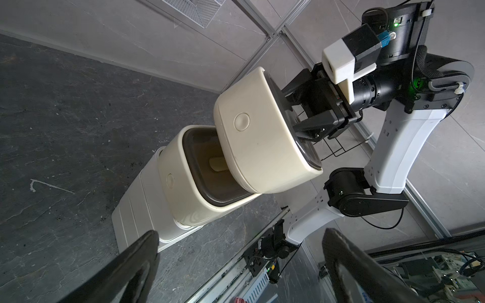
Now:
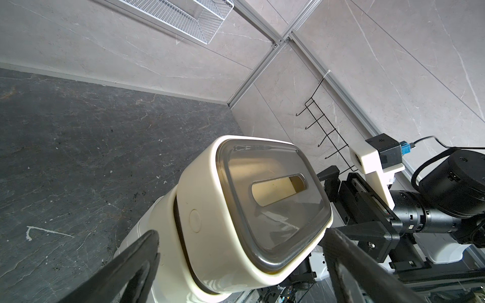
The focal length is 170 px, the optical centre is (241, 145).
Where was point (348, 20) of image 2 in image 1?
[335, 17]
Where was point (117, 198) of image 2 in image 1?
[114, 164]
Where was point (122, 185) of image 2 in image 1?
[120, 154]
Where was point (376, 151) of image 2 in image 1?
moved
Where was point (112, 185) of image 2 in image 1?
[110, 153]
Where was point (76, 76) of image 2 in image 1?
[74, 51]
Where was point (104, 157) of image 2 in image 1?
[102, 127]
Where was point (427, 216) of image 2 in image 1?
moved
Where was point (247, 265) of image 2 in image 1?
moved
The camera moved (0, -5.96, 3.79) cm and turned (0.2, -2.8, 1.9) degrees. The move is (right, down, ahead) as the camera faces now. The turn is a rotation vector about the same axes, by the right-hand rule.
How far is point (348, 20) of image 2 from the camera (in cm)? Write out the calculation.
Match in image 1: (335, 17)
Lens distortion: small, but non-square pixels can throw off triangulation
Depth ≈ 65.4 cm
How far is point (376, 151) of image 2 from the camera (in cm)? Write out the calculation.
Match in image 1: it moved, so can't triangulate
Depth ≈ 20.3 cm
